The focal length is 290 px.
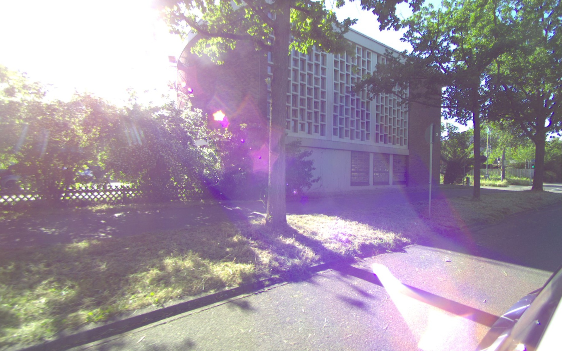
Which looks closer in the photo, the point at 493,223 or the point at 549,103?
the point at 493,223

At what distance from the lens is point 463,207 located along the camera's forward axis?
11187mm

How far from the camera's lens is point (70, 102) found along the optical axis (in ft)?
29.0

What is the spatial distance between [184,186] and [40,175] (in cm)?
484

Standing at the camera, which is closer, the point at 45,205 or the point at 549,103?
the point at 45,205

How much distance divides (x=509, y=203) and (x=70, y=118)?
17.2m

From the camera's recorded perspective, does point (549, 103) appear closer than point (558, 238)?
No

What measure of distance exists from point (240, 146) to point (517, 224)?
10863mm

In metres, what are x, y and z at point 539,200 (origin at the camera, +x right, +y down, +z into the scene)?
(12.94, 1.35, 14.32)

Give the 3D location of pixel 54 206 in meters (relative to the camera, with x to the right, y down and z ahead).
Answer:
(-7.40, 1.09, 9.65)

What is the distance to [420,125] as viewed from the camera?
24675 mm

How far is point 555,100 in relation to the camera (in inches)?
802

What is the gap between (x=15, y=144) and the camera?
8271mm

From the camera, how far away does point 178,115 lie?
10.7 m

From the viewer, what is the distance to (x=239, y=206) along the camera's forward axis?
10587mm

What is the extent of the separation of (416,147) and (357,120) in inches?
298

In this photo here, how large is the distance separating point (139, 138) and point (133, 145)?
421mm

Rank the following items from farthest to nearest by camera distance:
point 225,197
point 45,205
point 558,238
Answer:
point 225,197, point 45,205, point 558,238

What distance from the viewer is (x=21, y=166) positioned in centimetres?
847

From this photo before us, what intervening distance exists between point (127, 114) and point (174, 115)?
1830 mm

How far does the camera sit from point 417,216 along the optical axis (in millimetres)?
9121

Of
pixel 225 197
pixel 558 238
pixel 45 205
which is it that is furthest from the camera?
pixel 225 197

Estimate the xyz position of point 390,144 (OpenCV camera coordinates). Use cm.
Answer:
(868, -207, 2222)
